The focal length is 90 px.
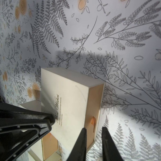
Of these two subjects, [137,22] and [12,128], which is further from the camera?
[12,128]

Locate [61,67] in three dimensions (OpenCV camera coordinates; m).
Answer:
(-0.032, -0.022, 0.169)

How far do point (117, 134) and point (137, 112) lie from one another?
40mm

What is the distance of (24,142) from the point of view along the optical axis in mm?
120

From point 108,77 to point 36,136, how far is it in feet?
0.381

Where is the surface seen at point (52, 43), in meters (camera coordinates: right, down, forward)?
(-0.051, -0.065, 0.181)

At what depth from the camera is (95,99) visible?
105mm

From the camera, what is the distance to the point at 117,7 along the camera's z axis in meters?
0.094

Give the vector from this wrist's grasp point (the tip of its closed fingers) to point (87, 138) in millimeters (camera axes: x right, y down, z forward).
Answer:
(-5, 19, 23)

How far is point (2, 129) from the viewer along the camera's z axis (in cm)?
11.4

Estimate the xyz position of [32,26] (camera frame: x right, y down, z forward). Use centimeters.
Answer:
(-10.6, -11.4, 22.3)

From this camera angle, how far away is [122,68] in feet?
0.319

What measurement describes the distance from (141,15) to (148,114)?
9.2 centimetres

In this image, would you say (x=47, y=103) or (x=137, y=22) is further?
(x=47, y=103)

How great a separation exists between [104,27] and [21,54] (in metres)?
0.264

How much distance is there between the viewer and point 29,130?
0.417ft

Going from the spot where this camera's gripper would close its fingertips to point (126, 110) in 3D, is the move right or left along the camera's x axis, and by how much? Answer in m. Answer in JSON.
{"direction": "right", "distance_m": 0.039}

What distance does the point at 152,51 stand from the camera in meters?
0.076

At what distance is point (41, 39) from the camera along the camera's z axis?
8.08 inches

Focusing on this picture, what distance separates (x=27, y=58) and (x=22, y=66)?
4.6 cm

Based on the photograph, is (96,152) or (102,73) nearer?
(102,73)

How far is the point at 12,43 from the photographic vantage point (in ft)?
1.068

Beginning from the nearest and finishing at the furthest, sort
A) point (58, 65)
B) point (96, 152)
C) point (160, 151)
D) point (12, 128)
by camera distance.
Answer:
point (160, 151) → point (12, 128) → point (96, 152) → point (58, 65)

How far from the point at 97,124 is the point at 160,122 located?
7.6 cm

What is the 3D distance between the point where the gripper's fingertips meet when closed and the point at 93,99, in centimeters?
3.2

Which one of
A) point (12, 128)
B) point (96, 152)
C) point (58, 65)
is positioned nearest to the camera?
point (12, 128)

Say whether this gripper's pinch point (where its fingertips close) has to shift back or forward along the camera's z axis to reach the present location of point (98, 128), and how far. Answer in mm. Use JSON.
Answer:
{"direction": "forward", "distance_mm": 38}
